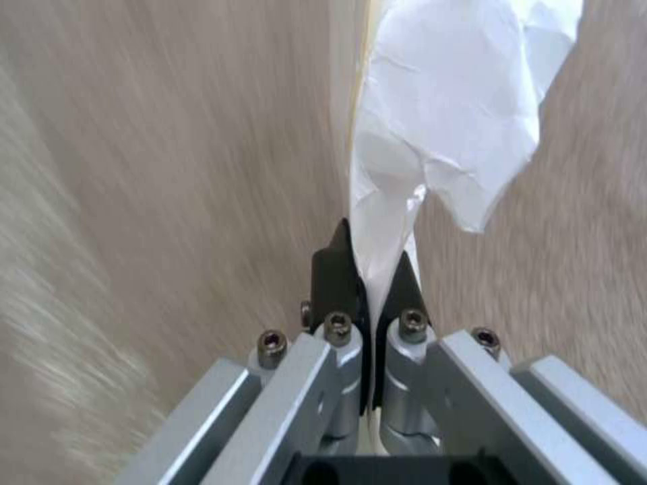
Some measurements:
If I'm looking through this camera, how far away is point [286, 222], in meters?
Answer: 0.181 meters
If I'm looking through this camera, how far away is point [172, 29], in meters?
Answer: 0.180 meters
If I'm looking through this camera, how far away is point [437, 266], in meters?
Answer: 0.204 meters
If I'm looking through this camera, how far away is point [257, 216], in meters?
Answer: 0.177 meters
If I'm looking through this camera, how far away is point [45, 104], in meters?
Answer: 0.157 meters
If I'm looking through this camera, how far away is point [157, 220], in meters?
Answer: 0.163 meters
